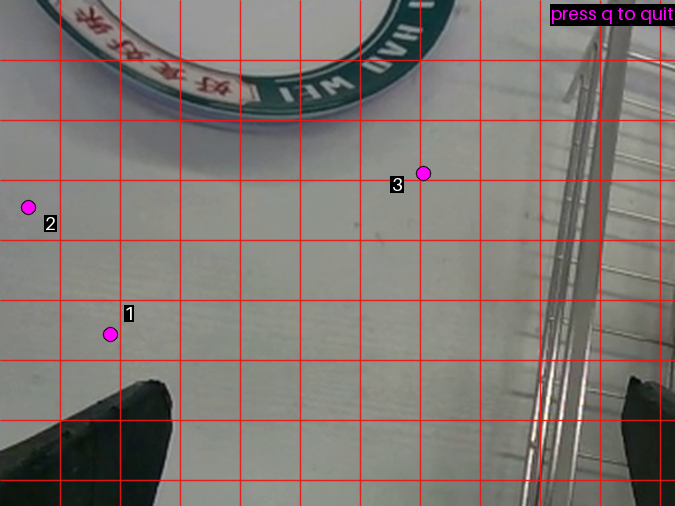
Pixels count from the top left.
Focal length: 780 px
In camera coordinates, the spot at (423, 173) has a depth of 38.3 cm.
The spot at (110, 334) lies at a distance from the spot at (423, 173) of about 16.3 cm.
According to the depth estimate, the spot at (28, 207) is 35.5 cm from the camera.
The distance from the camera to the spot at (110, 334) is 34.4 cm.
